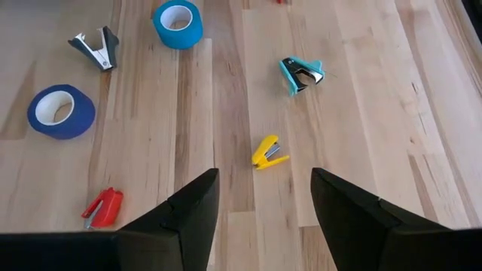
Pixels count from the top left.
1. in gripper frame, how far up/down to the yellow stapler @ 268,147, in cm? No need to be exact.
In gripper coordinates, the vertical correction needed to align with the yellow stapler @ 268,147 is 5 centimeters down.
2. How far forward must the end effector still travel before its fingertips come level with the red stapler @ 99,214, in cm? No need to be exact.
11 centimeters ahead.
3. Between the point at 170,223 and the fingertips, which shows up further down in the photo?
In the photo, the point at 170,223 appears further down.
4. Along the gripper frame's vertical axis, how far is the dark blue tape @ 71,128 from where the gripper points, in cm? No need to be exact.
In the end effector's frame, the vertical correction needed to align with the dark blue tape @ 71,128 is 3 centimeters down.
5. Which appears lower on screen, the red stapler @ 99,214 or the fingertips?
In the picture, the red stapler @ 99,214 appears lower than the fingertips.
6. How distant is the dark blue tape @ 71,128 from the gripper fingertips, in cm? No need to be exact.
About 27 centimeters from the dark blue tape @ 71,128.
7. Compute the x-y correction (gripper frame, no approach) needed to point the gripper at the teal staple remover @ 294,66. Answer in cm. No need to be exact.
The in-plane displacement from the gripper axis to the teal staple remover @ 294,66 amounts to 5 centimeters right and 3 centimeters up.
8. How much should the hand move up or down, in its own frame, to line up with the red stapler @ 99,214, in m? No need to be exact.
The TCP, moving up or down in the gripper's frame to center on the red stapler @ 99,214, needs to go 0.11 meters down.
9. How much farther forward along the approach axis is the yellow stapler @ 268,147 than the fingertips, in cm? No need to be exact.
15 centimeters.
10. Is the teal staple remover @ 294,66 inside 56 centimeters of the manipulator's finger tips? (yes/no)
Yes.
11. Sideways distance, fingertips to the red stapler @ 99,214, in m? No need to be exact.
0.16 meters left, approximately.
